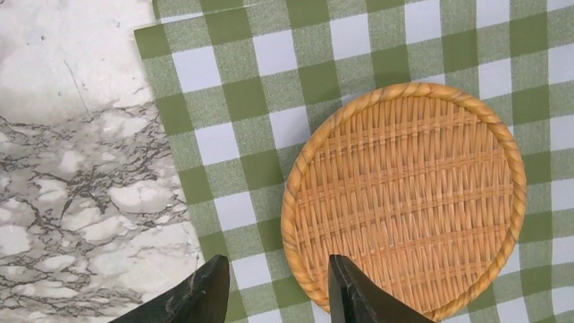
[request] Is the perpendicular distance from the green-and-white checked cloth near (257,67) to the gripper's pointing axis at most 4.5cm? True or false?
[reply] true
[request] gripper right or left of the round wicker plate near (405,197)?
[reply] left
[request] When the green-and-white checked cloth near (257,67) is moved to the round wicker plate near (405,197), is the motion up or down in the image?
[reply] down
